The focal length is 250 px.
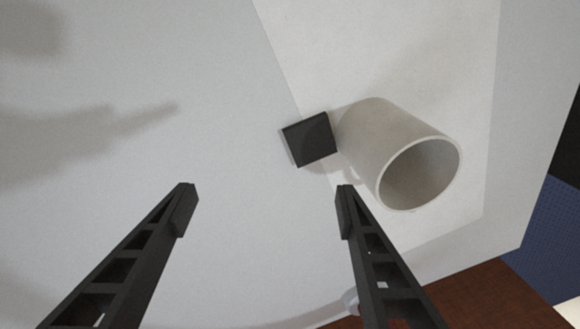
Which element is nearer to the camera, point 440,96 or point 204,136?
point 204,136

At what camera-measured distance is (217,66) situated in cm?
22.1

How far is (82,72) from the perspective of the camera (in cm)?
20.2

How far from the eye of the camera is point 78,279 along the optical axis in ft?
1.051

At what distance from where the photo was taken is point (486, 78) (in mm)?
284

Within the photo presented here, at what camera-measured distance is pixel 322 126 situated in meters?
0.264

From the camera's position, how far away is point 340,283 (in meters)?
0.456

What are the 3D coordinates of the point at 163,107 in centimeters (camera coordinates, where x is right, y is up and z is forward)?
(-11.7, 5.3, 23.0)

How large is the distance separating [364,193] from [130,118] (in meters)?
0.288

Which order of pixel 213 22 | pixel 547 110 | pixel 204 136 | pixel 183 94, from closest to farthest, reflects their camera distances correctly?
pixel 213 22 → pixel 183 94 → pixel 204 136 → pixel 547 110

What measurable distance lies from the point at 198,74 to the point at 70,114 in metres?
0.117

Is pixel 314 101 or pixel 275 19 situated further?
pixel 314 101

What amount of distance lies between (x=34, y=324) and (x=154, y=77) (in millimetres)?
406

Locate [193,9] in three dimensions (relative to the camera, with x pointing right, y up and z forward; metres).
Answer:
(-0.076, 0.122, 0.195)

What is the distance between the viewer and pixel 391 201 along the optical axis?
9.40 inches

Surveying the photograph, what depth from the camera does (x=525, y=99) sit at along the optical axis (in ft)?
1.029

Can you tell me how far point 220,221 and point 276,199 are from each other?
0.077 metres
